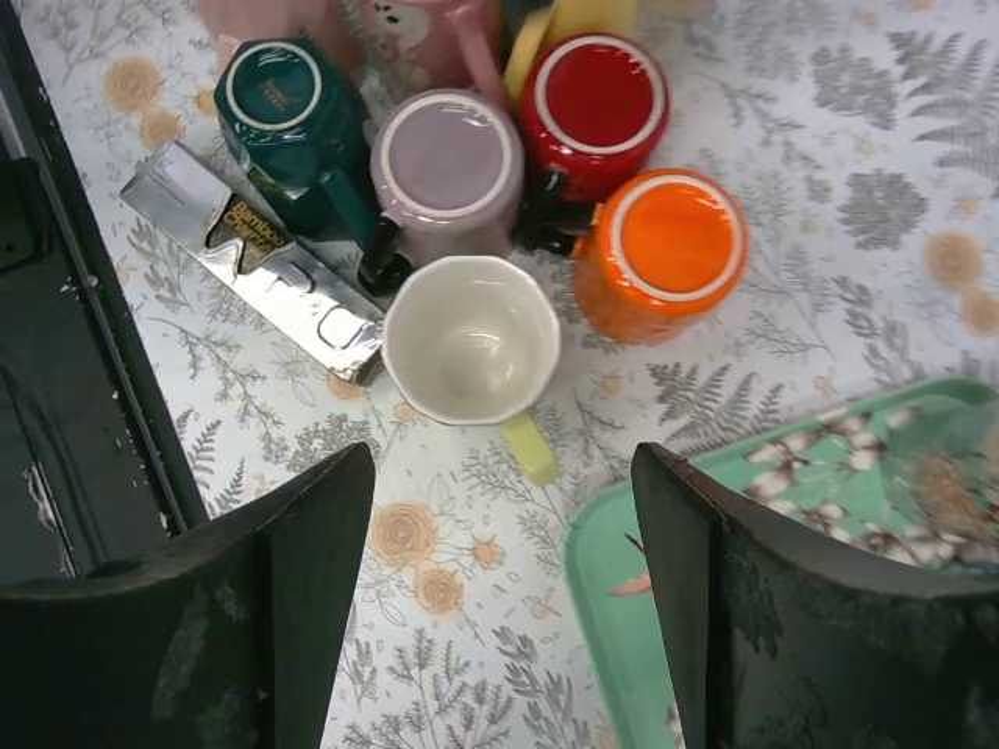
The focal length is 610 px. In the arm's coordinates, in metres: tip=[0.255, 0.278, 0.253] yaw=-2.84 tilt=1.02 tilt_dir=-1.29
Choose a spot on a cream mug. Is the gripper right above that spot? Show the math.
Cream mug: at (473, 336)
Spot straight below the gripper: (494, 469)
Offset right in the image ≈ -0.012 m
Offset up in the image ≈ 0.071 m
Image right, in the arm's axes = (cos(yaw), sin(yaw)) = (cos(-2.84), sin(-2.84)) = (-0.955, -0.297)
Image up, in the arm's axes = (-sin(yaw), cos(yaw)) = (0.297, -0.955)
Move = offset right × image right + offset up × image up = -0.012 × (-0.955, -0.297) + 0.071 × (0.297, -0.955) = (0.033, -0.064) m
Goal = tip + move = (0.255, 0.278) + (0.033, -0.064) = (0.288, 0.214) m
Length of the move = √(0.033² + (-0.064)²) = 0.072 m
Lined up (within 0.02 m)? 0.072 ≥ 0.02, so no
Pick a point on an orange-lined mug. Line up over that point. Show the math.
Orange-lined mug: at (661, 253)
Spot straight below the gripper: (494, 469)
Offset right in the image ≈ 0.088 m
Offset up in the image ≈ 0.112 m
Image right, in the arm's axes = (cos(yaw), sin(yaw)) = (cos(-2.84), sin(-2.84)) = (-0.955, -0.297)
Image up, in the arm's axes = (-sin(yaw), cos(yaw)) = (0.297, -0.955)
Move = offset right × image right + offset up × image up = 0.088 × (-0.955, -0.297) + 0.112 × (0.297, -0.955) = (-0.051, -0.133) m
Goal = tip + move = (0.255, 0.278) + (-0.051, -0.133) = (0.204, 0.145) m
Length of the move = √((-0.051)² + (-0.133)²) = 0.142 m
Lined up already (within 0.02 m)? 0.142 ≥ 0.02, so no
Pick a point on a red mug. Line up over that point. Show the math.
Red mug: at (595, 102)
Spot straight below the gripper: (494, 469)
Offset right in the image ≈ 0.056 m
Offset up in the image ≈ 0.196 m
Image right, in the arm's axes = (cos(yaw), sin(yaw)) = (cos(-2.84), sin(-2.84)) = (-0.955, -0.297)
Image up, in the arm's axes = (-sin(yaw), cos(yaw)) = (0.297, -0.955)
Move = offset right × image right + offset up × image up = 0.056 × (-0.955, -0.297) + 0.196 × (0.297, -0.955) = (0.005, -0.204) m
Goal = tip + move = (0.255, 0.278) + (0.005, -0.204) = (0.260, 0.074) m
Length of the move = √(0.005² + (-0.204)²) = 0.204 m
Lined up already (within 0.02 m)? 0.204 ≥ 0.02, so no
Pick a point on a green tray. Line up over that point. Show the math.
Green tray: at (834, 495)
Spot straight below the gripper: (494, 469)
Offset right in the image ≈ 0.217 m
Offset up in the image ≈ -0.019 m
Image right, in the arm's axes = (cos(yaw), sin(yaw)) = (cos(-2.84), sin(-2.84)) = (-0.955, -0.297)
Image up, in the arm's axes = (-sin(yaw), cos(yaw)) = (0.297, -0.955)
Move = offset right × image right + offset up × image up = 0.217 × (-0.955, -0.297) + (-0.019) × (0.297, -0.955) = (-0.213, -0.046) m
Goal = tip + move = (0.255, 0.278) + (-0.213, -0.046) = (0.042, 0.232) m
Length of the move = √((-0.213)² + (-0.046)²) = 0.218 m
Lined up already (within 0.02 m)? 0.218 ≥ 0.02, so no
